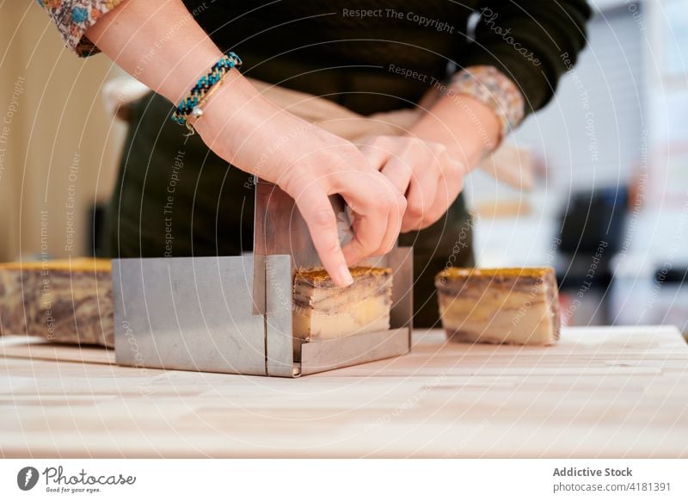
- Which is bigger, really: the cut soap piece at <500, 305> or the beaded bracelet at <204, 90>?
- The cut soap piece
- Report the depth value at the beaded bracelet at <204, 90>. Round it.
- 61 cm
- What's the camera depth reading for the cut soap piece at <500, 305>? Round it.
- 74 cm
